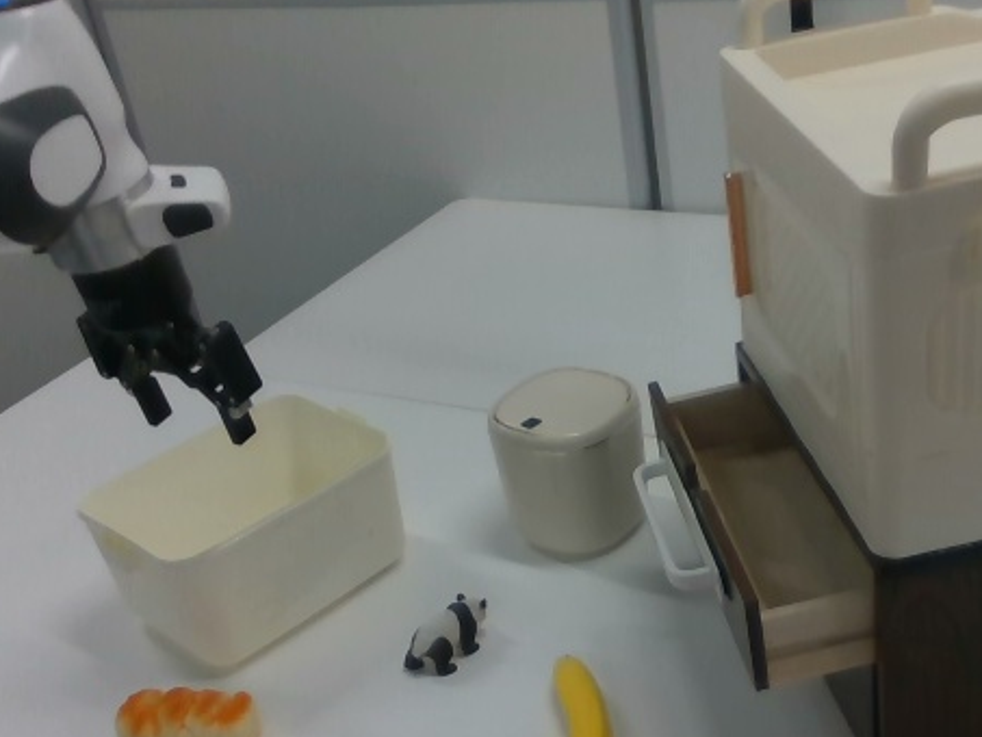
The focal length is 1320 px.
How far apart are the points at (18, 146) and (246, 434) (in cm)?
29.8
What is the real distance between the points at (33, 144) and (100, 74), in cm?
10.6
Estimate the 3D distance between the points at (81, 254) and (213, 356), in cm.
11.3
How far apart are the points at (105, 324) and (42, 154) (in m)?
0.181
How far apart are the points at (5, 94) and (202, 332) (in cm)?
22.3
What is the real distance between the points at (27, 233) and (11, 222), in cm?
1.3
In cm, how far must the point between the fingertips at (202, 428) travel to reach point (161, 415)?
4.4
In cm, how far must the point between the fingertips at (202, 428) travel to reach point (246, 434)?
5.6
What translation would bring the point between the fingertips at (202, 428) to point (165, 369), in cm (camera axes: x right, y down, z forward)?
-1.2, -4.2, -5.2
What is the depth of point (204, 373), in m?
0.998
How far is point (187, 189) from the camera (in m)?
0.927
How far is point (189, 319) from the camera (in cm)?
97.8
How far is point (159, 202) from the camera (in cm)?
91.1
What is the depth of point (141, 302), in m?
0.945
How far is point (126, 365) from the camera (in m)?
1.020
